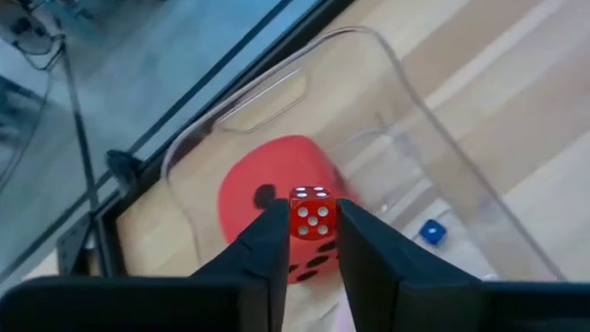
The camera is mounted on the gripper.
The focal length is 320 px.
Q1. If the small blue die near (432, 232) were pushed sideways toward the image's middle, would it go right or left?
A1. Left

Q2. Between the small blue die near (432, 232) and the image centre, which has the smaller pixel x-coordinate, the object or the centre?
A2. The centre

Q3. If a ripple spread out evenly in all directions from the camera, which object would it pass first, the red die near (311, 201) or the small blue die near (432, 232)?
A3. The red die

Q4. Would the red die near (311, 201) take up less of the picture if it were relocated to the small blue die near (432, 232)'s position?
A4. Yes

